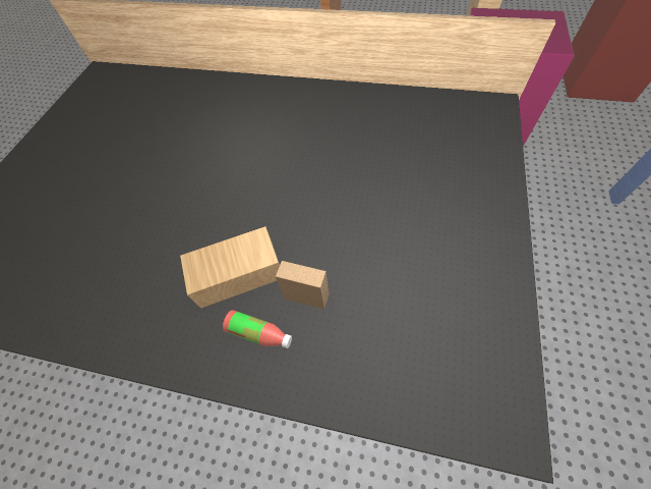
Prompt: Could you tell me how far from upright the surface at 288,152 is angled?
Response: 90°.

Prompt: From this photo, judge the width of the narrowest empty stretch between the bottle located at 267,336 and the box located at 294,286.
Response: 7.7 cm.

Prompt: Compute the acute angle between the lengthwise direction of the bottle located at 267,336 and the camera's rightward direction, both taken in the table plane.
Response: 20°.

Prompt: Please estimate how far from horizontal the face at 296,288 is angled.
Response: 90°.

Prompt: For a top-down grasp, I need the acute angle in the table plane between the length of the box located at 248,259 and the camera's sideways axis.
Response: 21°.

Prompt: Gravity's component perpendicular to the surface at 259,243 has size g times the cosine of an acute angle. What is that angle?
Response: 0°.

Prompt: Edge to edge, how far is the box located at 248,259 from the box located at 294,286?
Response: 2.6 cm.

